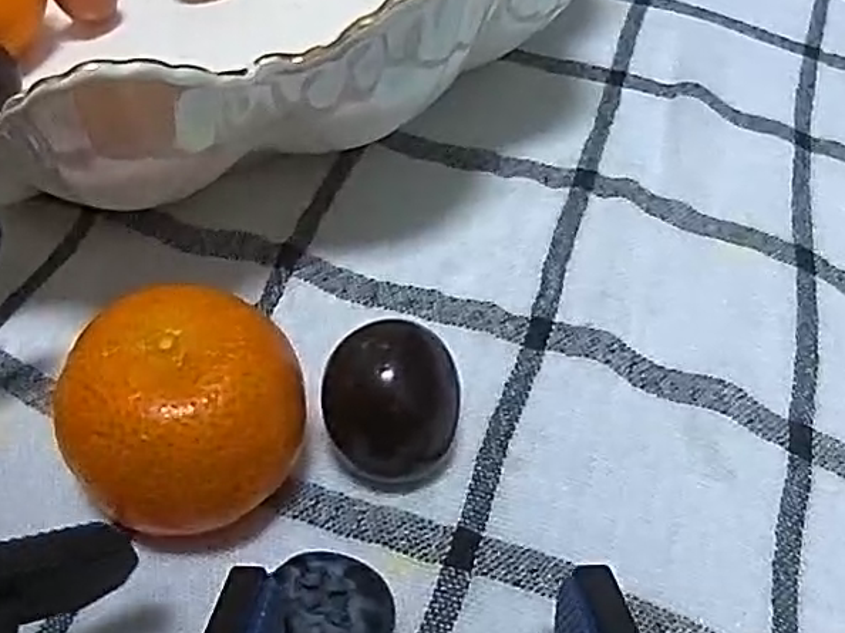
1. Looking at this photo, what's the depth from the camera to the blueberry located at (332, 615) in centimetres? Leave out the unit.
13.1
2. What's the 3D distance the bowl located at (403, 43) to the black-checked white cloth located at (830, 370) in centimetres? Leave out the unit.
11.2
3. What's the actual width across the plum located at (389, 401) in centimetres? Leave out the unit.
2.5
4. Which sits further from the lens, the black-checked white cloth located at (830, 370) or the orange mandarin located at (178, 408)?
black-checked white cloth
